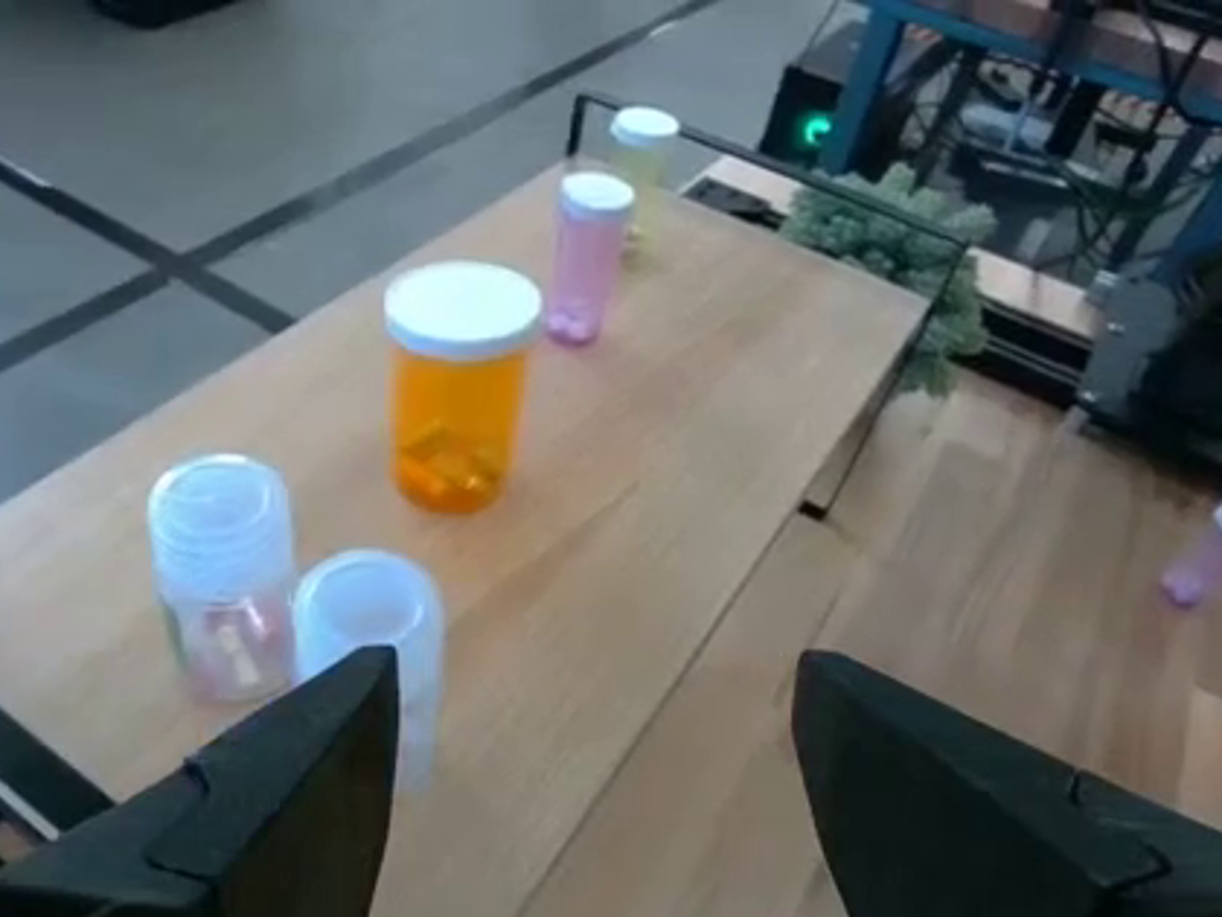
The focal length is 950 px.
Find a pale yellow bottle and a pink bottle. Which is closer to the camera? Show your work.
Pale yellow bottle: at (644, 129), depth ~ 39.6 cm
Pink bottle: at (597, 199), depth ~ 34.2 cm
Comparison: 34.2 < 39.6
Answer: pink bottle
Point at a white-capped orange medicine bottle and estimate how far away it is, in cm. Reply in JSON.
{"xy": [461, 307], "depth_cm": 27.2}
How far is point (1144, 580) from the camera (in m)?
0.547
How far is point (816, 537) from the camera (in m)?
0.539
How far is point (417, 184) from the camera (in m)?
2.554
